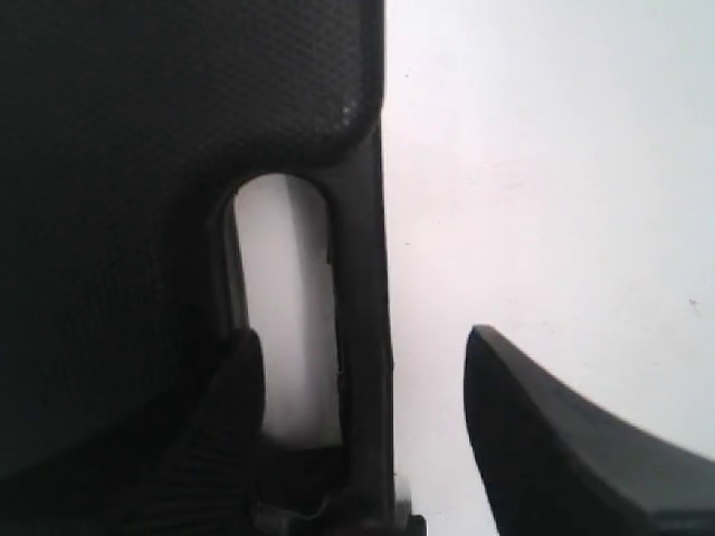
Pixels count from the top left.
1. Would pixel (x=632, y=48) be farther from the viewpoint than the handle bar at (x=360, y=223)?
yes
